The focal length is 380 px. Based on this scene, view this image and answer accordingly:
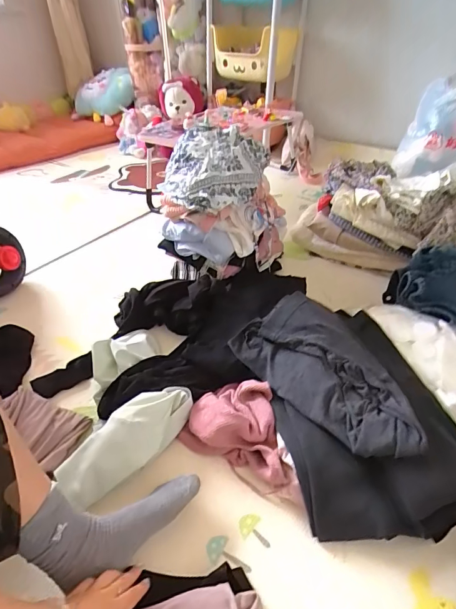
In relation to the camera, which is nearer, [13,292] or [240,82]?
[13,292]

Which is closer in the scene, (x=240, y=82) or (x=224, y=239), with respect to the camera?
(x=224, y=239)

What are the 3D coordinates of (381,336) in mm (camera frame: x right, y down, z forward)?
(303, 63, 755)

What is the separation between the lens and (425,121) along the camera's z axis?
1336mm

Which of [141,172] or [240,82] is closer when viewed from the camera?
[240,82]

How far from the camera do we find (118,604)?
44.9 centimetres

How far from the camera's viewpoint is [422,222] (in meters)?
0.90

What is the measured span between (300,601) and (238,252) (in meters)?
0.65

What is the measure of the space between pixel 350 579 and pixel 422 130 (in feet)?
4.54

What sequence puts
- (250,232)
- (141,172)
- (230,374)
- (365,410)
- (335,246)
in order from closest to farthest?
(365,410) → (230,374) → (250,232) → (335,246) → (141,172)

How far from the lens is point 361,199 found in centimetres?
96.0

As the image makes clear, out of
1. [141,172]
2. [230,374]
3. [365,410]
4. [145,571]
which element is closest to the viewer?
[145,571]

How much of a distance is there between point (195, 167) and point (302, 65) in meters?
1.14

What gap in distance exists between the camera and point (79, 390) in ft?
2.64

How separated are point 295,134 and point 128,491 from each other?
146.5 cm

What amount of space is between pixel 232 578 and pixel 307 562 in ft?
0.36

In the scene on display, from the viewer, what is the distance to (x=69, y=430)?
28.22 inches

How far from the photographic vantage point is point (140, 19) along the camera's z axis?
1585mm

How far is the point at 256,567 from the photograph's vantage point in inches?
21.33

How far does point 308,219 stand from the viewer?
116.0cm

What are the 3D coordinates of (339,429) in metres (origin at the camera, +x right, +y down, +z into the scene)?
(0.171, 0.192, 0.587)

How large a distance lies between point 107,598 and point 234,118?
55.03 inches

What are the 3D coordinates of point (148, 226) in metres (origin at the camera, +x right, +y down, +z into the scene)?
(-0.303, -0.301, 1.471)
